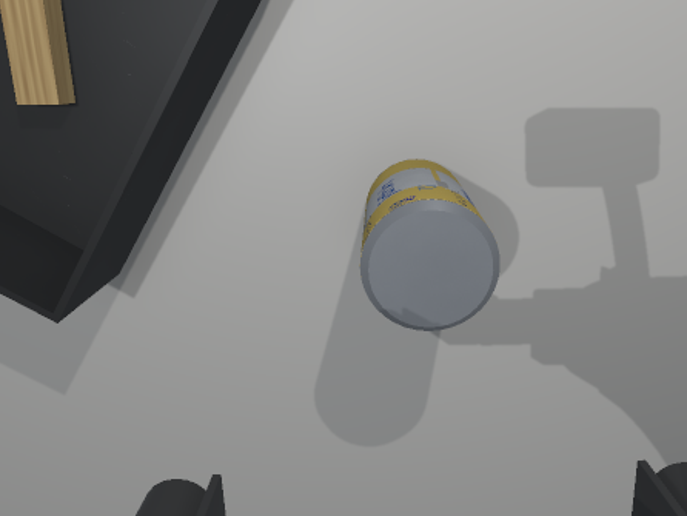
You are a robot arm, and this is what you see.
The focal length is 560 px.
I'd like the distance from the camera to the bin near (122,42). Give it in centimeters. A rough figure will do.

35cm

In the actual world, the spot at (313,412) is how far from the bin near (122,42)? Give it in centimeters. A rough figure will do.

29cm

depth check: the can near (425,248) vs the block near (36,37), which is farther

the block

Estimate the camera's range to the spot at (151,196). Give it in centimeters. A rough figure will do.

36cm

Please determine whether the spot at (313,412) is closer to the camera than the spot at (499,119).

no

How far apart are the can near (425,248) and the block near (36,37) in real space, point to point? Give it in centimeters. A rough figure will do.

26cm

